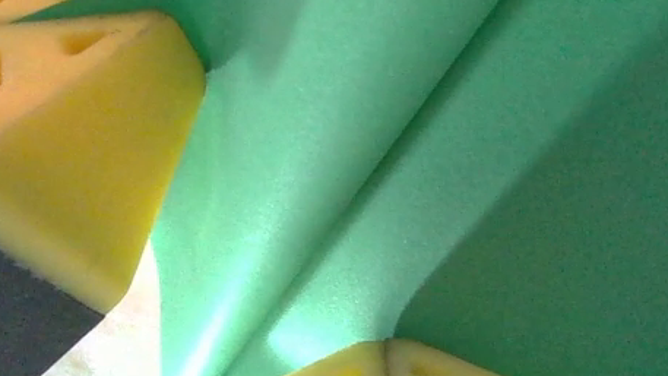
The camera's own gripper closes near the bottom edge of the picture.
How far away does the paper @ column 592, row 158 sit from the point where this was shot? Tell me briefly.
Looks like 67mm.
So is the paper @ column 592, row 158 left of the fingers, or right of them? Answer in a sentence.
For the paper @ column 592, row 158, it's right.
